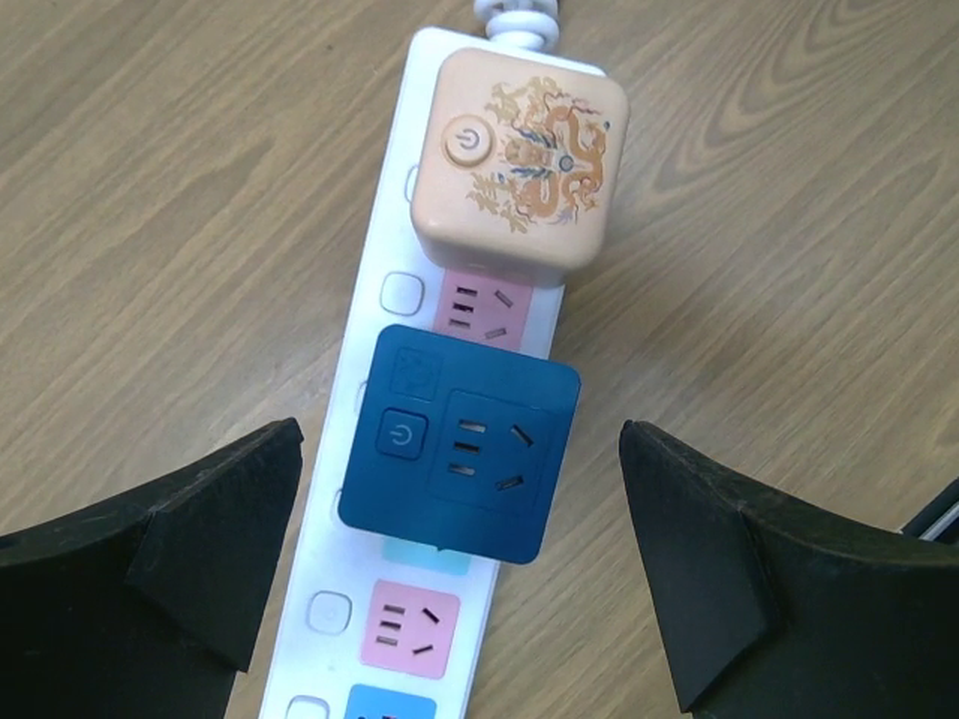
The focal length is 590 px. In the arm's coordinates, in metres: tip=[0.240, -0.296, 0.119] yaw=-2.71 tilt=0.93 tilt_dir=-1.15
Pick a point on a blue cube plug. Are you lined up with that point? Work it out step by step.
Blue cube plug: pixel (465, 423)
Spot straight below the gripper: (462, 428)
Error right in the image ≈ 0.001 m
Error up in the image ≈ 0.002 m
Image right, in the arm's axes = (cos(yaw), sin(yaw)) = (cos(-2.71), sin(-2.71)) = (-0.908, -0.418)
Image up, in the arm's axes = (-sin(yaw), cos(yaw)) = (0.418, -0.908)
Move = error right · image right + error up · image up = 0.001 · (-0.908, -0.418) + 0.002 · (0.418, -0.908) = (0.000, -0.002) m
Goal = tip + move = (0.240, -0.296) + (0.000, -0.002) = (0.240, -0.298) m
Length of the move = √(0.000² + (-0.002)²) = 0.002 m
Lined up (within 0.02 m)? 0.002 < 0.02, so yes
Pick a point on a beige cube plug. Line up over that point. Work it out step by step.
Beige cube plug: pixel (525, 134)
Spot straight below the gripper: (462, 428)
Error right in the image ≈ 0.018 m
Error up in the image ≈ 0.082 m
Image right, in the arm's axes = (cos(yaw), sin(yaw)) = (cos(-2.71), sin(-2.71)) = (-0.908, -0.418)
Image up, in the arm's axes = (-sin(yaw), cos(yaw)) = (0.418, -0.908)
Move = error right · image right + error up · image up = 0.018 · (-0.908, -0.418) + 0.082 · (0.418, -0.908) = (0.018, -0.082) m
Goal = tip + move = (0.240, -0.296) + (0.018, -0.082) = (0.258, -0.378) m
Length of the move = √(0.018² + (-0.082)²) = 0.084 m
Lined up to begin with (within 0.02 m)? 0.084 ≥ 0.02, so no
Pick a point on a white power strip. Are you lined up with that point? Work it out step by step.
White power strip: pixel (318, 667)
Spot straight below the gripper: (462, 428)
Error right in the image ≈ -0.058 m
Error up in the image ≈ -0.094 m
Image right, in the arm's axes = (cos(yaw), sin(yaw)) = (cos(-2.71), sin(-2.71)) = (-0.908, -0.418)
Image up, in the arm's axes = (-sin(yaw), cos(yaw)) = (0.418, -0.908)
Move = error right · image right + error up · image up = -0.058 · (-0.908, -0.418) + (-0.094) · (0.418, -0.908) = (0.013, 0.110) m
Goal = tip + move = (0.240, -0.296) + (0.013, 0.110) = (0.253, -0.186) m
Length of the move = √(0.013² + 0.110²) = 0.111 m
Lined up (within 0.02 m)? 0.111 ≥ 0.02, so no
